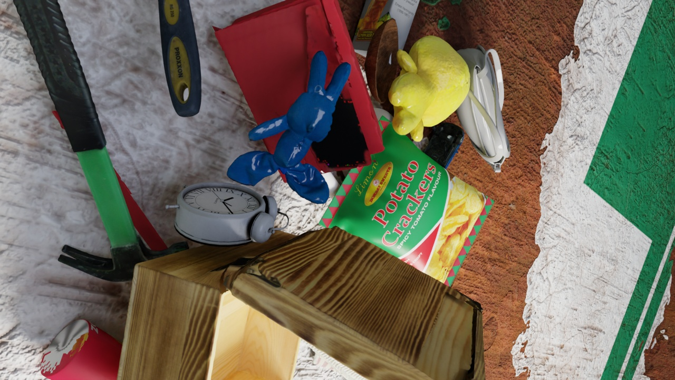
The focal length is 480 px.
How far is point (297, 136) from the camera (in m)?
0.488
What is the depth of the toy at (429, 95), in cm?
70.1
